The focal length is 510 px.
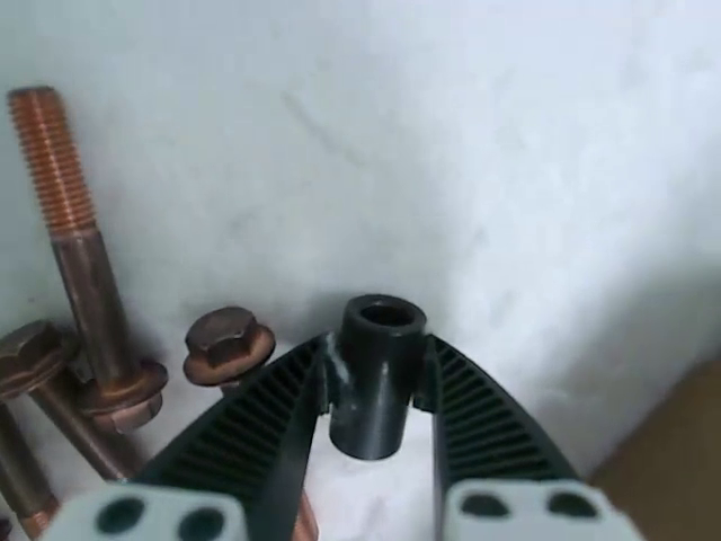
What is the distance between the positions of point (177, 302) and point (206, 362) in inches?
0.74

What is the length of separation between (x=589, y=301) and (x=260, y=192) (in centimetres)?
7.4

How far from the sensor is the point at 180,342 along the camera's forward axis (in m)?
0.117

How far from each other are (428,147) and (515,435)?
0.056 m

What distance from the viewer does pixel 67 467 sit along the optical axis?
0.438 ft

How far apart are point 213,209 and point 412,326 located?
0.047 meters

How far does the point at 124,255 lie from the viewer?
10.9 centimetres

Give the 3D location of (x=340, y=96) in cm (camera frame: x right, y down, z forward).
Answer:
(-0.6, -3.3, 9.6)

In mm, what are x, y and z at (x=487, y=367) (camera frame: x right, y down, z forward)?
(27, 22, 118)

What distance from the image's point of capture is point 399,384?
104 millimetres

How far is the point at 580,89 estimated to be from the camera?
0.094 meters

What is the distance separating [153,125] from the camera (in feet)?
0.323

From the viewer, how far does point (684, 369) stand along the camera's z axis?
0.116m

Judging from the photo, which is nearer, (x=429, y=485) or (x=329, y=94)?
(x=329, y=94)

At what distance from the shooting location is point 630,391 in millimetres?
119

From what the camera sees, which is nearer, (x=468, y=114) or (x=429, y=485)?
(x=468, y=114)

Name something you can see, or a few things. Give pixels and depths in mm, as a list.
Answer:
- black sleeve [376,389]: 103 mm
